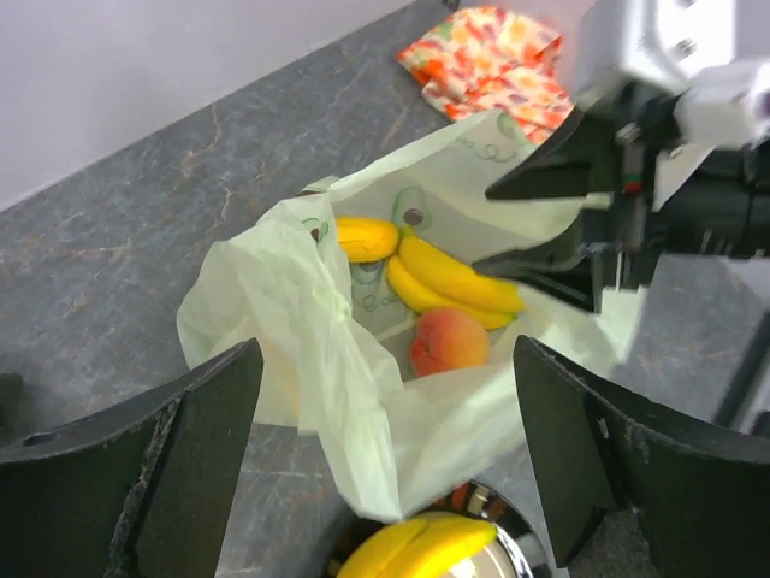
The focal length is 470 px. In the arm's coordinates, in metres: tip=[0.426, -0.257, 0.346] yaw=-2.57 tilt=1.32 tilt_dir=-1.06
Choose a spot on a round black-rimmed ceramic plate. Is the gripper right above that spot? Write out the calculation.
Round black-rimmed ceramic plate: pixel (514, 554)
Going straight down, the gripper lands at: (353, 394)
Offset right in the picture: about 0.196 m
Offset up in the picture: about -0.088 m
Picture right, in the arm's axes = (cos(yaw), sin(yaw)) = (cos(-2.57), sin(-2.57)) = (-0.841, -0.541)
Picture up, in the arm's axes = (-sin(yaw), cos(yaw)) = (0.541, -0.841)
Move = offset right * picture right + offset up * picture up = 0.196 * (-0.841, -0.541) + (-0.088) * (0.541, -0.841) = (-0.212, -0.032) m
Goal = tip + move = (0.426, -0.257) + (-0.212, -0.032) = (0.214, -0.289) m
Length of the move = sqrt((-0.212)^2 + (-0.032)^2) = 0.214 m
Lined up (within 0.02 m)? 0.214 >= 0.02, so no
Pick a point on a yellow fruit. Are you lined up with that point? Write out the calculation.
Yellow fruit: pixel (367, 240)
Going straight down, the gripper lands at: (353, 394)
Offset right in the picture: about 0.042 m
Offset up in the picture: about 0.207 m
Picture right, in the arm's axes = (cos(yaw), sin(yaw)) = (cos(-2.57), sin(-2.57)) = (-0.841, -0.541)
Picture up, in the arm's axes = (-sin(yaw), cos(yaw)) = (0.541, -0.841)
Move = offset right * picture right + offset up * picture up = 0.042 * (-0.841, -0.541) + 0.207 * (0.541, -0.841) = (0.077, -0.197) m
Goal = tip + move = (0.426, -0.257) + (0.077, -0.197) = (0.503, -0.454) m
Length of the move = sqrt(0.077^2 + (-0.197)^2) = 0.212 m
Lined up (within 0.02 m)? 0.212 >= 0.02, so no
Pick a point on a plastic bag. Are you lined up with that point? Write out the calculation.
Plastic bag: pixel (402, 438)
Going straight down, the gripper lands at: (353, 394)
Offset right in the picture: about 0.040 m
Offset up in the picture: about -0.009 m
Picture right, in the arm's axes = (cos(yaw), sin(yaw)) = (cos(-2.57), sin(-2.57)) = (-0.841, -0.541)
Picture up, in the arm's axes = (-sin(yaw), cos(yaw)) = (0.541, -0.841)
Move = offset right * picture right + offset up * picture up = 0.040 * (-0.841, -0.541) + (-0.009) * (0.541, -0.841) = (-0.039, -0.014) m
Goal = tip + move = (0.426, -0.257) + (-0.039, -0.014) = (0.387, -0.271) m
Length of the move = sqrt((-0.039)^2 + (-0.014)^2) = 0.041 m
Lined up (within 0.02 m)? 0.041 >= 0.02, so no
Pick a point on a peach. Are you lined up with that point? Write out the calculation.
Peach: pixel (450, 340)
Going straight down, the gripper lands at: (353, 394)
Offset right in the picture: about 0.124 m
Offset up in the picture: about 0.102 m
Picture right, in the arm's axes = (cos(yaw), sin(yaw)) = (cos(-2.57), sin(-2.57)) = (-0.841, -0.541)
Picture up, in the arm's axes = (-sin(yaw), cos(yaw)) = (0.541, -0.841)
Move = offset right * picture right + offset up * picture up = 0.124 * (-0.841, -0.541) + 0.102 * (0.541, -0.841) = (-0.049, -0.153) m
Goal = tip + move = (0.426, -0.257) + (-0.049, -0.153) = (0.377, -0.410) m
Length of the move = sqrt((-0.049)^2 + (-0.153)^2) = 0.161 m
Lined up (within 0.02 m)? 0.161 >= 0.02, so no
